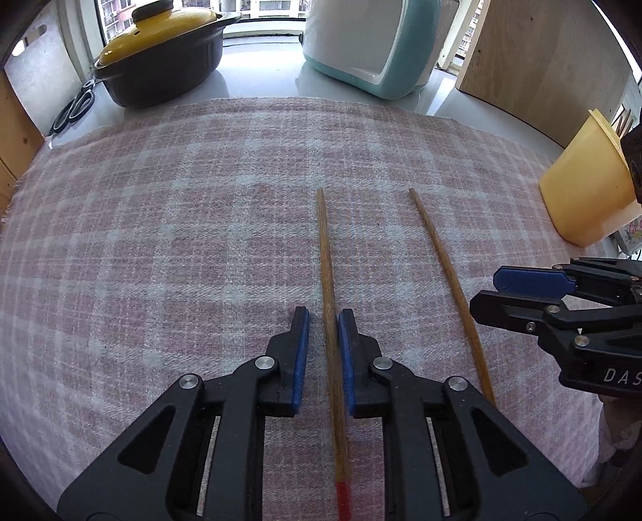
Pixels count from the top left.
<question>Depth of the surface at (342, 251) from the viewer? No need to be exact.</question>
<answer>The depth is 14cm.</answer>
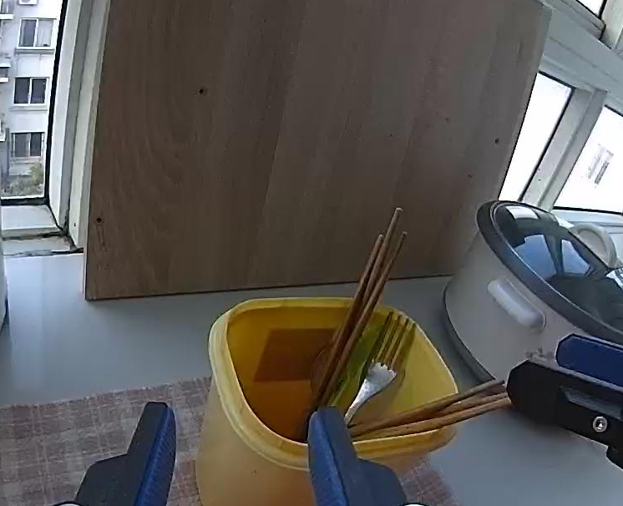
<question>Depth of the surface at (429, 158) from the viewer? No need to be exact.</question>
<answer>The depth is 60cm.</answer>
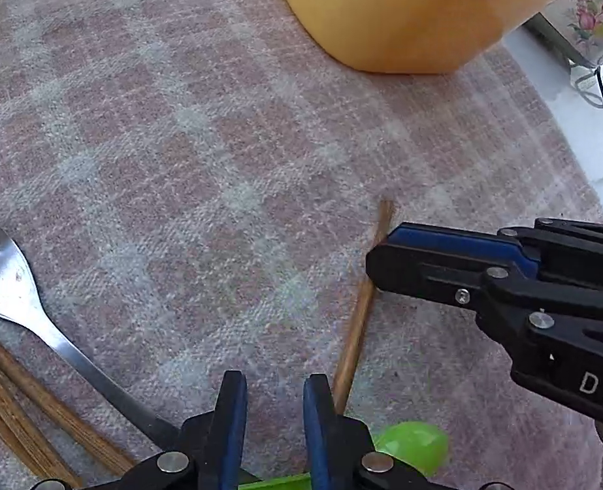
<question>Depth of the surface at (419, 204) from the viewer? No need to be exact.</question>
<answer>The depth is 18cm.</answer>
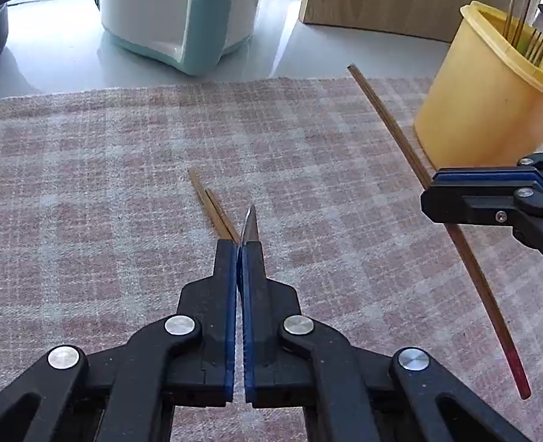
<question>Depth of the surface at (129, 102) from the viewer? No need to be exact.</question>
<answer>The depth is 27cm.</answer>
